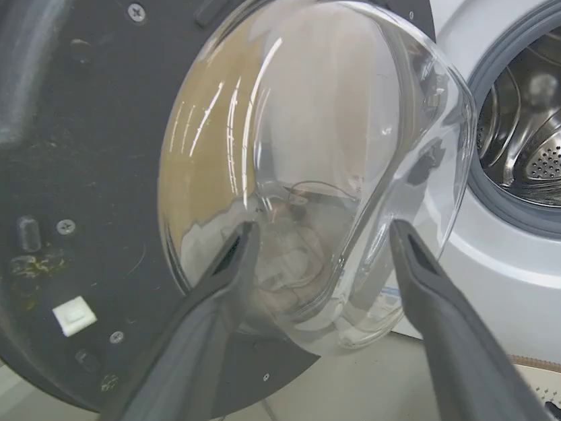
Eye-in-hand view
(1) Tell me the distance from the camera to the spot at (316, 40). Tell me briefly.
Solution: Close to 207 millimetres.
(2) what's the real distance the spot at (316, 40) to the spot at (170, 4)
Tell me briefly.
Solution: Estimated: 85 millimetres.
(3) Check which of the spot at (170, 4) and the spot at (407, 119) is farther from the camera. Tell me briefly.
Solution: The spot at (407, 119) sits farther back.
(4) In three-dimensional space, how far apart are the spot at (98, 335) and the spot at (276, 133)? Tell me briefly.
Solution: roughly 156 millimetres
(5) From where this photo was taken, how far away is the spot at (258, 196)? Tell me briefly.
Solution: It's roughly 207 millimetres from the lens.
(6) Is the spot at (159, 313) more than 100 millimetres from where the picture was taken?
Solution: yes
